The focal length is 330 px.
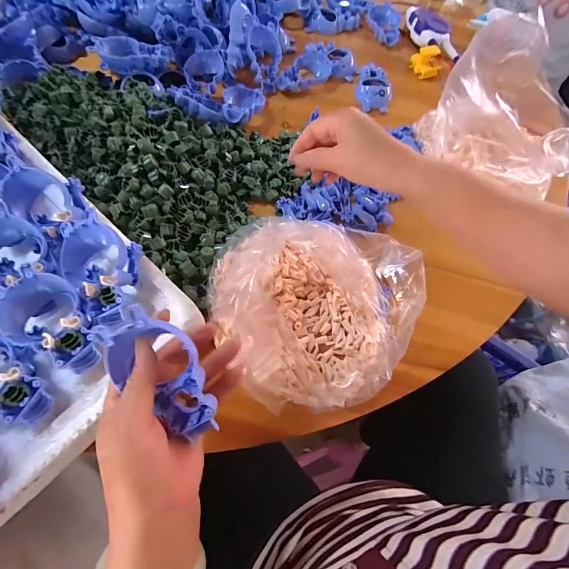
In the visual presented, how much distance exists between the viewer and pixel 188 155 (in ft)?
1.372

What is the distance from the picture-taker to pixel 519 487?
52.7cm

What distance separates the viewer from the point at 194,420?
23.1 centimetres

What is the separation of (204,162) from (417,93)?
15.37 inches

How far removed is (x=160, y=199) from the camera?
0.378 m

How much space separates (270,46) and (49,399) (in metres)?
0.571

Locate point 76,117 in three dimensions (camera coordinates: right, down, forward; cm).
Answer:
(-26.7, -21.4, 42.3)

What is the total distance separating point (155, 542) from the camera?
0.197 meters

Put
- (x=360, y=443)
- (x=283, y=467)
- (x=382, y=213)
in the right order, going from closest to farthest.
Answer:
(x=382, y=213), (x=283, y=467), (x=360, y=443)

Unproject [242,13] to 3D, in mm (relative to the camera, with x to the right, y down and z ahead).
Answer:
(-63, -410, 500)

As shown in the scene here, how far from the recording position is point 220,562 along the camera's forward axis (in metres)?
0.373

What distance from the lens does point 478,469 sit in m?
0.519

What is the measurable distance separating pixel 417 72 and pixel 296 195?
0.364 metres

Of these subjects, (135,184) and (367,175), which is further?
(135,184)

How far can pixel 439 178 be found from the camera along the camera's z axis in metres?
0.275

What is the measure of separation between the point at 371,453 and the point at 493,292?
0.328m

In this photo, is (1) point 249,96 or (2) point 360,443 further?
(2) point 360,443

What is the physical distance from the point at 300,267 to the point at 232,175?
0.157m

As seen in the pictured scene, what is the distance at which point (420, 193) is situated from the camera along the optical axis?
28.3 cm

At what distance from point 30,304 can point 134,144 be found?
21.3 centimetres

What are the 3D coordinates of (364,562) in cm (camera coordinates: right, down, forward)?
(6.0, 20.8, 24.7)

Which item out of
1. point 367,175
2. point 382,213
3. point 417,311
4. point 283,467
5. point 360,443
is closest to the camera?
point 367,175

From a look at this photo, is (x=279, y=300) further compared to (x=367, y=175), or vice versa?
(x=279, y=300)
